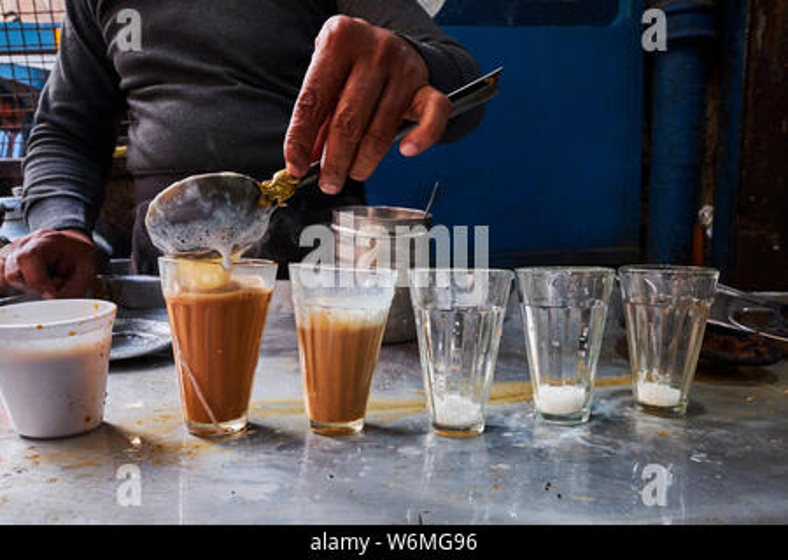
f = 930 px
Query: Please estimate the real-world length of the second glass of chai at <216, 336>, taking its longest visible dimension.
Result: 0.096 metres
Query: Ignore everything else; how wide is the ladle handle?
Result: 0.016 metres
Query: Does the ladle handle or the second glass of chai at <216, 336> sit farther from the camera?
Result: The ladle handle
